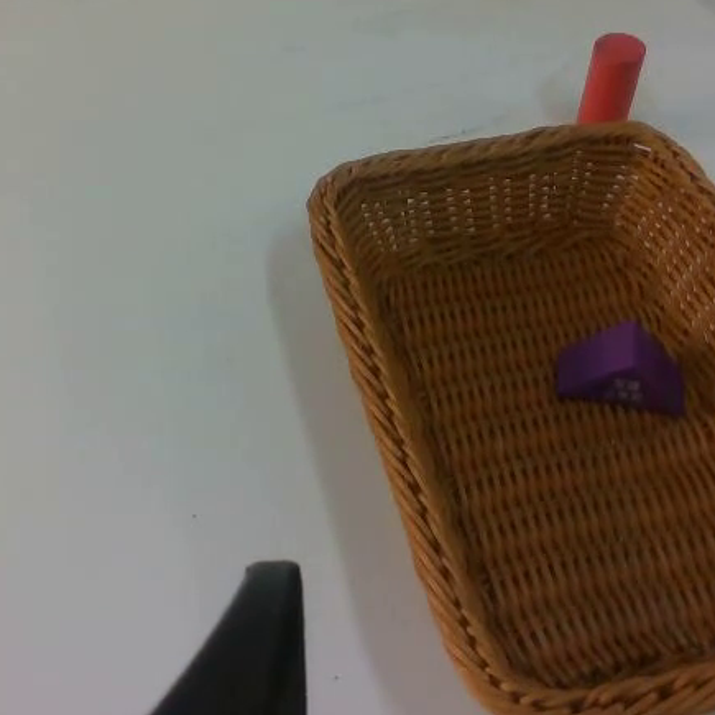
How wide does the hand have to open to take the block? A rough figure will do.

41 mm

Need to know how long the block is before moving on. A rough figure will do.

58 mm

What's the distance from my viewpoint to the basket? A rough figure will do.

471 mm

